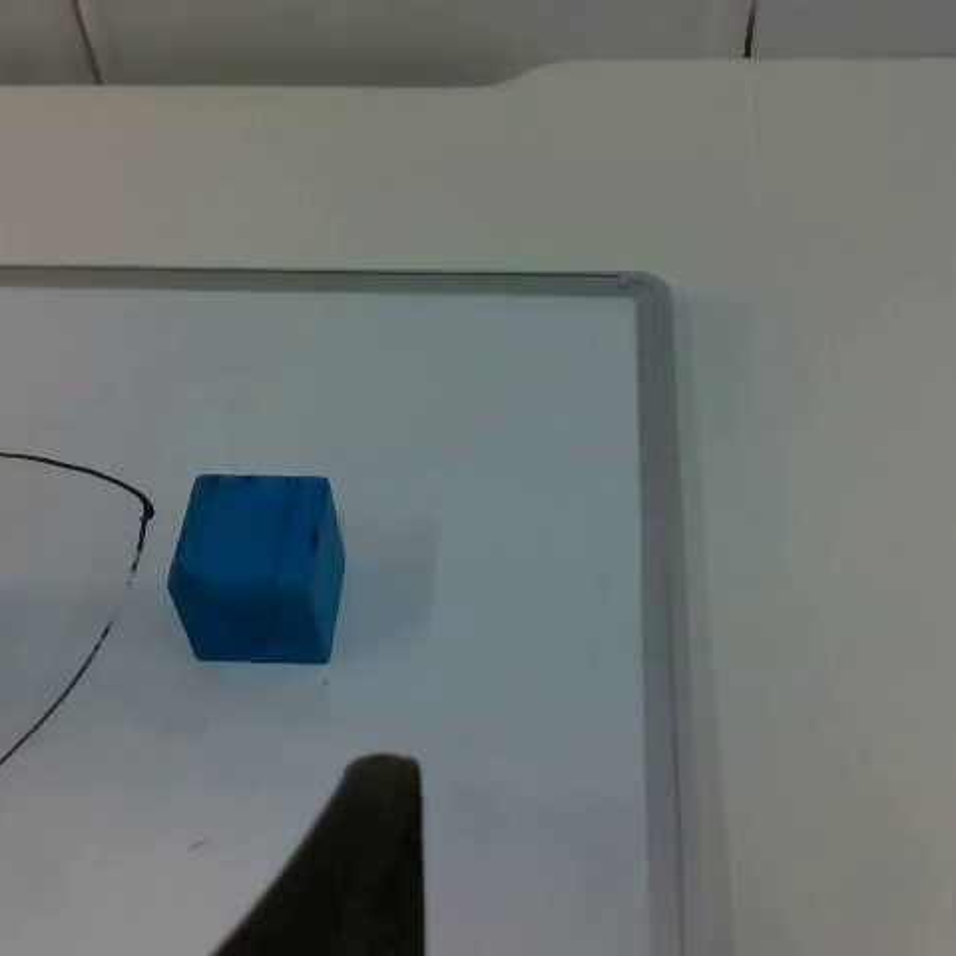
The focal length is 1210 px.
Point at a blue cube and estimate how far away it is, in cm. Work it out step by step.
Position in the image: (259, 558)
Edge pixels: (253, 660), (259, 477)
Span in the image = sqrt((259 - 253)^2 + (660 - 477)^2) = 183 px
True span: about 6.7 cm
Depth = focal length * true span / span in the image = 1210 * 6.7 / 183 = 44.3 cm
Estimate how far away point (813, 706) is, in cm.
42.8
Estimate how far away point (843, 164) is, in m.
0.634
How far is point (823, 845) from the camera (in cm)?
39.5
